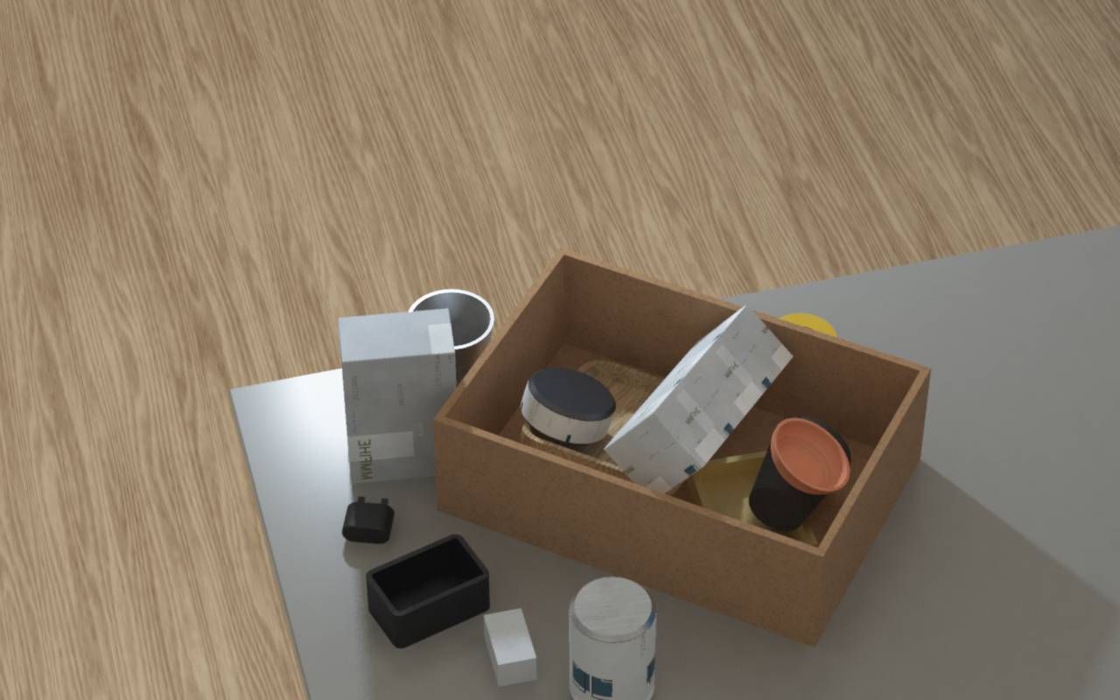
What's the depth of the spot at [777, 588] in this frame?
Depth: 2.53 meters.

Which of the spot at [479, 152] and the block seen at [510, 647] is at the greater distance from the camera?
The spot at [479, 152], by depth.

Depth reading at the can seen at [568, 406]?
About 2.63 meters.

Please report the distance between the lens and the box seen at [395, 390].
About 2.63 meters from the camera.

What's the range from the camera to the spot at [692, 467]?
Around 2.53 meters.

How far away does the spot at [794, 501] sit from the point where this was shot?
Depth: 2.59 meters.

From the camera, how far is the spot at [995, 178]?
It's about 4.47 meters away.

